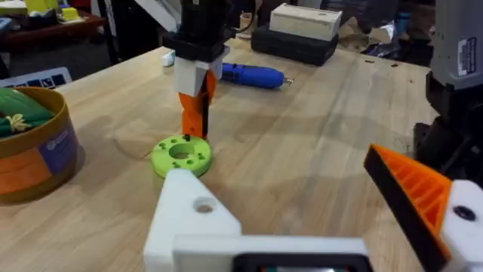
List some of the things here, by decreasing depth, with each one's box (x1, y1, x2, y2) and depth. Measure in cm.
- yellow box: [62, 8, 79, 21]; 138.2 cm
- white box: [269, 4, 342, 41]; 75.2 cm
- black case: [251, 24, 338, 66]; 75.1 cm
- blue screwdriver: [222, 63, 294, 89]; 63.4 cm
- green bag: [0, 88, 54, 138]; 35.2 cm
- brown round container: [0, 87, 78, 203]; 32.3 cm

